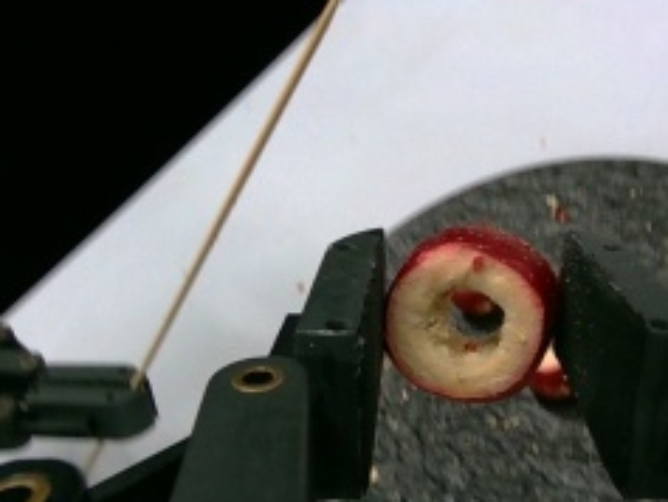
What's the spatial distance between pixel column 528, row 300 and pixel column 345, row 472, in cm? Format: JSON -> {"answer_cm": 3.9}
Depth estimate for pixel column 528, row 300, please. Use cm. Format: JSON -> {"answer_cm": 9.4}
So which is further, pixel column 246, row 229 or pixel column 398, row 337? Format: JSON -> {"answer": "pixel column 246, row 229"}
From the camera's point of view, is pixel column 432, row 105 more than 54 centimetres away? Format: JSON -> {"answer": false}
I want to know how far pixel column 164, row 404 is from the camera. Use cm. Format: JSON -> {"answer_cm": 33.1}
